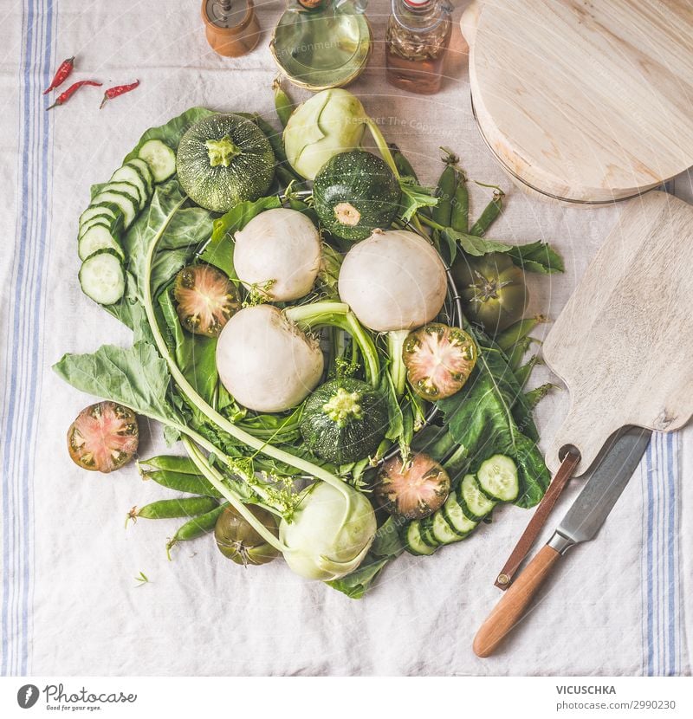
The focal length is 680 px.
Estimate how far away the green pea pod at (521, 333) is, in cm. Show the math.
Endpoints: (498, 346), (544, 316)
True size ≈ 6.3 cm
Size in pixels = sqrt((544 - 498)^2 + (346 - 316)^2) = 55 px
Distance = focal length * true size / size in pixels = 680 * 6.3 / 55 = 77.9 cm
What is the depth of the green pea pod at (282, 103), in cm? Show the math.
Endpoints: (274, 79), (288, 122)
True size ≈ 5.4 cm
Size in pixels = sqrt((288 - 274)^2 + (122 - 79)^2) = 45 px
Distance = focal length * true size / size in pixels = 680 * 5.4 / 45 = 81.6 cm
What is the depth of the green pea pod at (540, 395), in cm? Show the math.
Endpoints: (528, 405), (552, 383)
True size ≈ 3.8 cm
Size in pixels = sqrt((552 - 528)^2 + (405 - 383)^2) = 33 px
Distance = focal length * true size / size in pixels = 680 * 3.8 / 33 = 78.3 cm
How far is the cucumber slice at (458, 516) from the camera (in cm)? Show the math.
Endpoints: (446, 500), (470, 533)
True size ≈ 4.6 cm
Size in pixels = sqrt((470 - 446)^2 + (533 - 500)^2) = 41 px
Distance = focal length * true size / size in pixels = 680 * 4.6 / 41 = 76.3 cm
